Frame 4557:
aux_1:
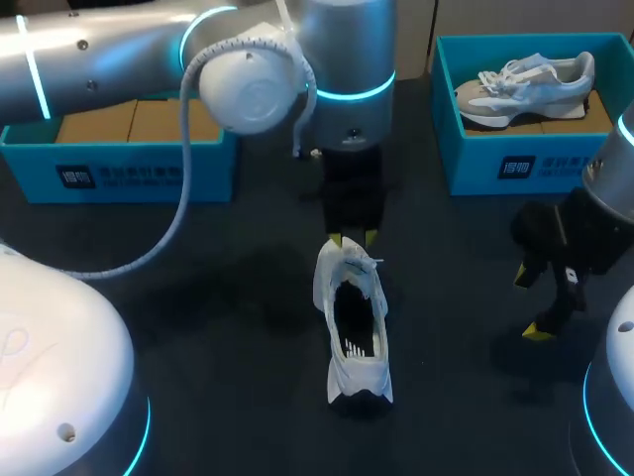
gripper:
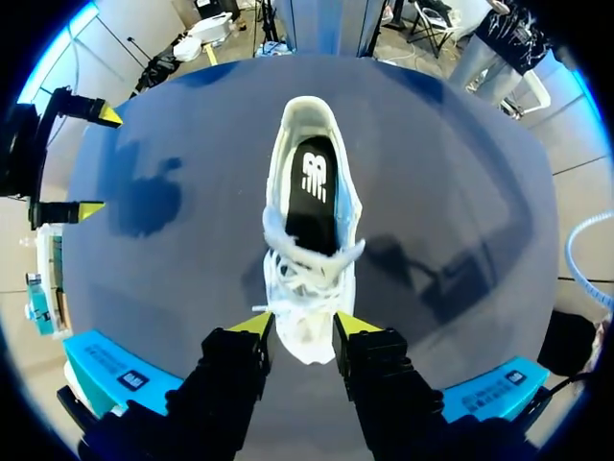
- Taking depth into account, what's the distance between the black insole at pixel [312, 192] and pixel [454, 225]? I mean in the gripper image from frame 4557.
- approximately 0.231m
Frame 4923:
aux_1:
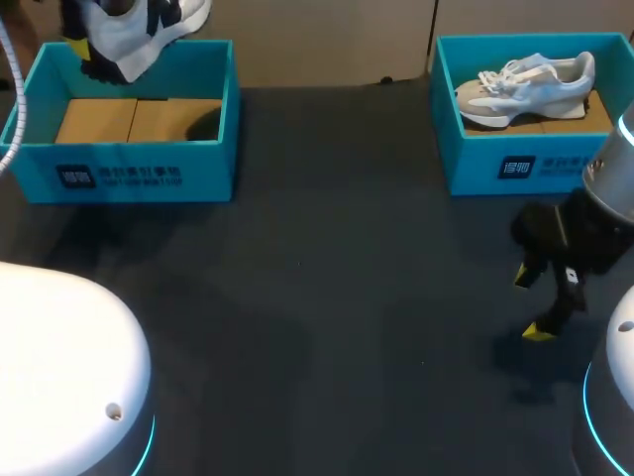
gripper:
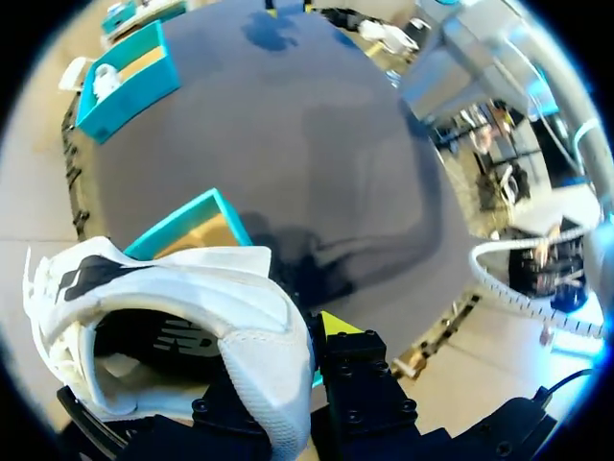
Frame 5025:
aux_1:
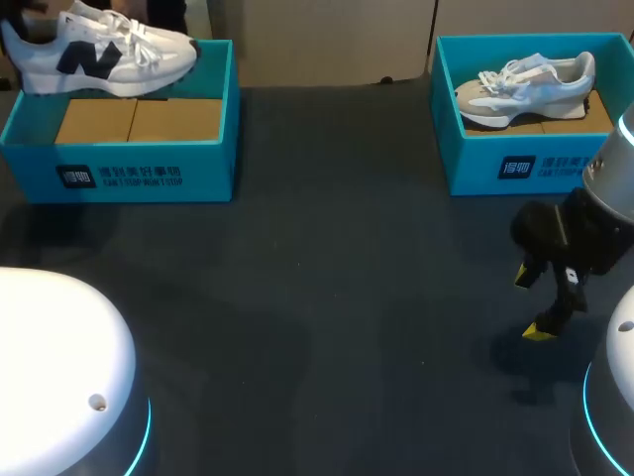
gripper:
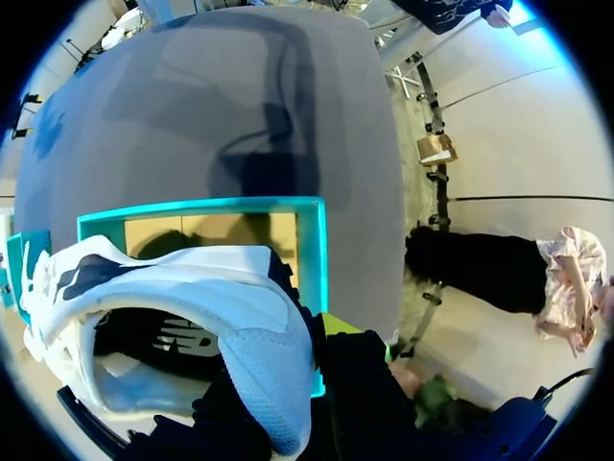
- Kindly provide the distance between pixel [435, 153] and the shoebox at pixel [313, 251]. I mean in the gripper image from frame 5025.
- approximately 1.419m
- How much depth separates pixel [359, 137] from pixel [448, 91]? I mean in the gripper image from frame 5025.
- approximately 0.652m
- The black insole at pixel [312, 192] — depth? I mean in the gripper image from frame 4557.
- approximately 0.221m
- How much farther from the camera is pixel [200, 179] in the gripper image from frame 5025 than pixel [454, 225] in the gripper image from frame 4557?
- 0.067m
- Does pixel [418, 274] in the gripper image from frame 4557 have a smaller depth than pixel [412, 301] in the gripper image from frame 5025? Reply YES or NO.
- YES
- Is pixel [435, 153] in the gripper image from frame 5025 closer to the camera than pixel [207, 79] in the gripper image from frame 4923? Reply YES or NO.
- NO
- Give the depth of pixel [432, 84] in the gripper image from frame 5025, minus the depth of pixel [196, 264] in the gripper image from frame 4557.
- 0.906m
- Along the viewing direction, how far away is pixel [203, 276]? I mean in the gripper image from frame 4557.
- approximately 0.268m
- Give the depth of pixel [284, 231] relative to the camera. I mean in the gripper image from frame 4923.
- approximately 0.432m
